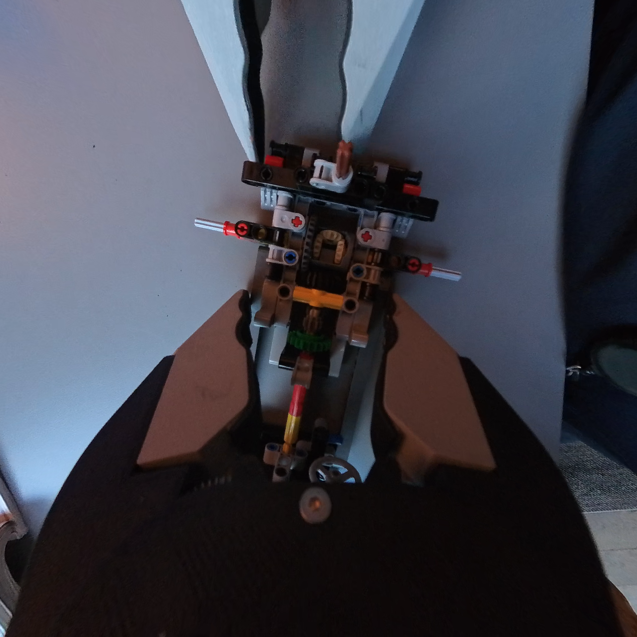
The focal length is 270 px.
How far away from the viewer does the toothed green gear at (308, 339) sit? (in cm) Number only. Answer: 13
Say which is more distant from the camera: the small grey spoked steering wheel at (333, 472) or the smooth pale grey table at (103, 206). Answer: smooth pale grey table
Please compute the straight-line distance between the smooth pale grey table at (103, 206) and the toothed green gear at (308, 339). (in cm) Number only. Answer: 14
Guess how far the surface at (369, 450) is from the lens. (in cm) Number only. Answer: 17
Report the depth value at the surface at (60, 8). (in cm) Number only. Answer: 13
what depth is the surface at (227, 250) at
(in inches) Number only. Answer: 6
